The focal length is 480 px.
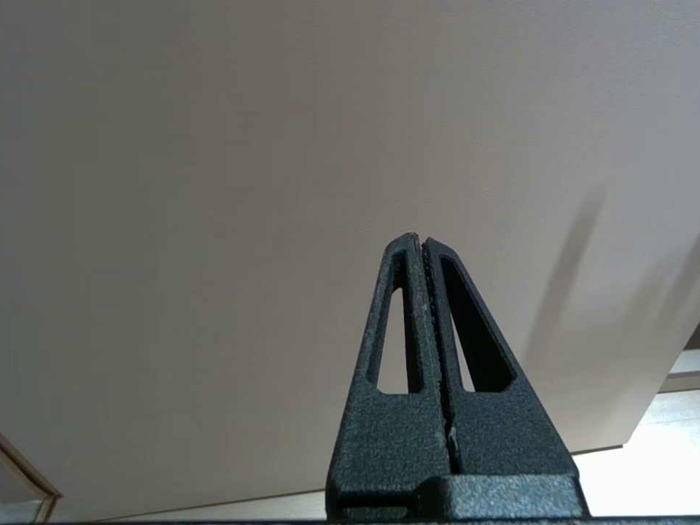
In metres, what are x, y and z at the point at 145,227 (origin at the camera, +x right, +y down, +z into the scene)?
(-0.192, -0.033, 0.461)

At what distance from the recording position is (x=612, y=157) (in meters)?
0.452

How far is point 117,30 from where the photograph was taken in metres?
0.354

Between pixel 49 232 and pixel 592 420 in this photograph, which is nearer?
pixel 49 232

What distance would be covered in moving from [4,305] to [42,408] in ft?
0.596

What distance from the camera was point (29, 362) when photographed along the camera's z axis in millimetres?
564

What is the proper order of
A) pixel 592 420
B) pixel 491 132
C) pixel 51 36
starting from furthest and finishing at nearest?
pixel 592 420 → pixel 491 132 → pixel 51 36

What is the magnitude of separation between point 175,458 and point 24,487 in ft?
0.786

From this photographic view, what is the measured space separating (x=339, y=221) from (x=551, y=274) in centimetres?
26.3

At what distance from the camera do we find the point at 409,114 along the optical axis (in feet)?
1.342

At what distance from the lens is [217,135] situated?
1.344 feet

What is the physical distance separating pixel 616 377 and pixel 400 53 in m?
0.593

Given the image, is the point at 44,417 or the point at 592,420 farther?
the point at 592,420

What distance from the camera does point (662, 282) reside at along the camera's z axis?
0.571m

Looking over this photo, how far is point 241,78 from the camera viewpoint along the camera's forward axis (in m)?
0.381

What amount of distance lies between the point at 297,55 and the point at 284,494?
28.39 inches

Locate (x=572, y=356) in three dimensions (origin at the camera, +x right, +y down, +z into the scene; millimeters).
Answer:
(313, 132, 649)

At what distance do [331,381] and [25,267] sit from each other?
1.189ft

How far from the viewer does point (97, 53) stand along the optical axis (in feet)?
1.194

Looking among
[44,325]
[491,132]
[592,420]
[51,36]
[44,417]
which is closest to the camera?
[51,36]

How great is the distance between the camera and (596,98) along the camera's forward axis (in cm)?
41.2

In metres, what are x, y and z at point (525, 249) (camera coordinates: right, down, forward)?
(0.194, -0.015, 0.516)

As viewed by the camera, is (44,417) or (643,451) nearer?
(44,417)
